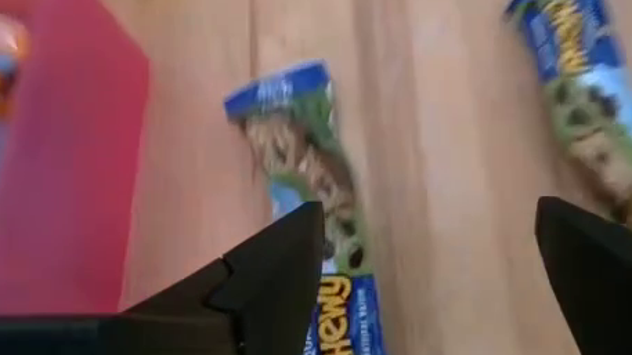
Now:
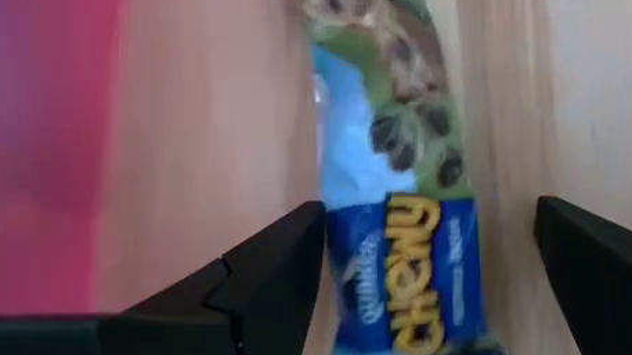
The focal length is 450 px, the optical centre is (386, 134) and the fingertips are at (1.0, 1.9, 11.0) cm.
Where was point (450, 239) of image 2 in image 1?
[359, 302]
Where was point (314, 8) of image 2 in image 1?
[270, 161]
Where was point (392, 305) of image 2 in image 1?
[323, 347]
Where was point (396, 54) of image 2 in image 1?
[320, 187]
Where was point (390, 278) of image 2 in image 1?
[321, 329]
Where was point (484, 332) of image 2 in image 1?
out of view
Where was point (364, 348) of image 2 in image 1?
out of view
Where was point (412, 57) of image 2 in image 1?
[331, 187]
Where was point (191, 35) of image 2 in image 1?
[187, 180]
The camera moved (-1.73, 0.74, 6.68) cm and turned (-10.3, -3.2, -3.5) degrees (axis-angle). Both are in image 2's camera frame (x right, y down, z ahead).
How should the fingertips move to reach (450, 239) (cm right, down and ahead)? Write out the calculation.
Match in image 1: (359, 302)
Lens distortion: small
Without the rotation = (359, 302) rotated by (10.3, 3.2, 3.5) degrees = (378, 213)
Disparity in x = 378 - 450 = -72 px
Pixels from centre = 378 - 386 = -8 px
Depth = (focal length · move right - pixels from centre · move ahead) / disparity = (450 · (-1.73) - (-8) · 6.68) / (-72) = (-778.5 - (-53.44)) / (-72) = -725.06 / (-72) = 10.1 cm
Right of the camera = (x - centre x) · depth / focal length = (450 - 386) · 10.1 / 450 = 1.4 cm
Down from the camera = (y - centre y) · depth / focal length = (239 - 134) · 10.1 / 450 = 2.4 cm
From the fingertips = (right, down, depth) - fingertips = (1.4, 2.4, 10.1) - (1.0, 1.9, 11.0) = (0.4, 0.5, -0.9) cm
Between the fingers? yes
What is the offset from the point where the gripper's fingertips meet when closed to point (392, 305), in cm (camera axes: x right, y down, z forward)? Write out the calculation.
Match in image 1: (323, 347)
Lens distortion: small
Without the rotation = (323, 347) rotated by (10.3, 3.2, 3.5) degrees = (342, 251)
Disparity in y = 251 - 305 = -54 px
Pixels from centre = 251 - 134 = 117 px
Depth = (focal length · move down - pixels from centre · move ahead) / disparity = (450 · 0.74 - 117 · 6.68) / (-54) = (333 - 781.56) / (-54) = -448.56 / (-54) = 8.3 cm
Right of the camera = (x - centre x) · depth / focal length = (392 - 386) · 8.3 / 450 = 0.1 cm
Down from the camera = (y - centre y) · depth / focal length = (305 - 134) · 8.3 / 450 = 3.2 cm
From the fingertips = (right, down, depth) - fingertips = (0.1, 3.2, 8.3) - (1.0, 1.9, 11.0) = (-0.9, 1.3, -2.7) cm
Between the fingers? maybe
